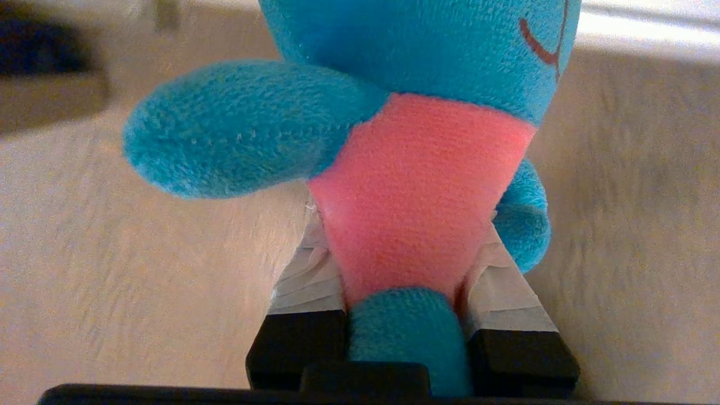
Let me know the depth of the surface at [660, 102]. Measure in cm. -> I'd say 48.8 cm.
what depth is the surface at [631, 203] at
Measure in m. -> Roughly 0.547 m.
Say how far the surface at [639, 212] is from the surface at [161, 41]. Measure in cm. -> Straight line: 69.0 cm.
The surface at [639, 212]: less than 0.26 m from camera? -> no
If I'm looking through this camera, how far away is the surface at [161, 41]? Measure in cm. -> Estimated at 40.2 cm.
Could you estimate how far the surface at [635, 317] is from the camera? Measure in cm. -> Around 64.0 cm.
